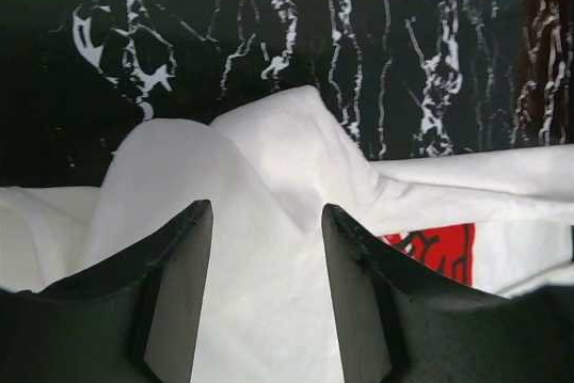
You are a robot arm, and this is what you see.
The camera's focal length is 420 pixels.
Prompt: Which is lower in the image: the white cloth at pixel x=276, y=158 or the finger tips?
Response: The finger tips.

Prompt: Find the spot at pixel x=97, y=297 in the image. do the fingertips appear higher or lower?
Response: Higher.

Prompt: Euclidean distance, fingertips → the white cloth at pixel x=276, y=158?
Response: ~9.3 cm.

